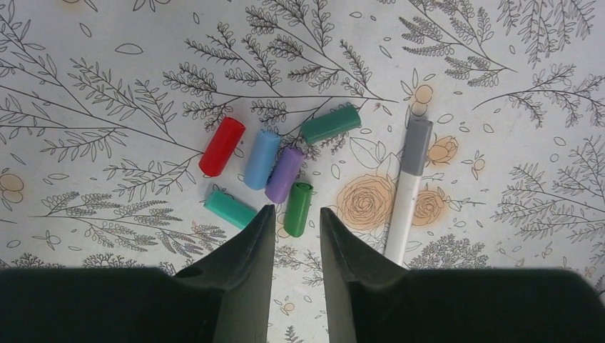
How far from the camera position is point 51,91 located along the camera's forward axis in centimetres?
14.1

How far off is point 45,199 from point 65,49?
78mm

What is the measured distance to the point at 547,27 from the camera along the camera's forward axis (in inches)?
6.54

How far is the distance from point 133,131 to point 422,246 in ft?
0.630

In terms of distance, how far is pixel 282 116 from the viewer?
162 mm

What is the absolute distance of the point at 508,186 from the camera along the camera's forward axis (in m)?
0.204

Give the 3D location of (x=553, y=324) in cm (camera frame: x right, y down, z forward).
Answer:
(2.6, 1.5, 3.1)

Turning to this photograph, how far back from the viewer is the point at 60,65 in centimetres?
13.7

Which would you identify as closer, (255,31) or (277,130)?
(255,31)

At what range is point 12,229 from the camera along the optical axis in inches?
6.41

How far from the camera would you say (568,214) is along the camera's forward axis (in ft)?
0.733

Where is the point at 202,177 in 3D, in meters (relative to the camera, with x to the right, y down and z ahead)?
(-0.056, 0.001, 0.168)

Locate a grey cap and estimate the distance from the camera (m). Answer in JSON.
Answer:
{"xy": [417, 148], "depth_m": 0.173}

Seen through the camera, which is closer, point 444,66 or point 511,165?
point 444,66

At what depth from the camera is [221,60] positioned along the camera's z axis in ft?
0.483

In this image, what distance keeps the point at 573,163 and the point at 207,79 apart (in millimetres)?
240

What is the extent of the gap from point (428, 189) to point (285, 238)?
9.6cm

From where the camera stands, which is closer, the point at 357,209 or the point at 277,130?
the point at 277,130
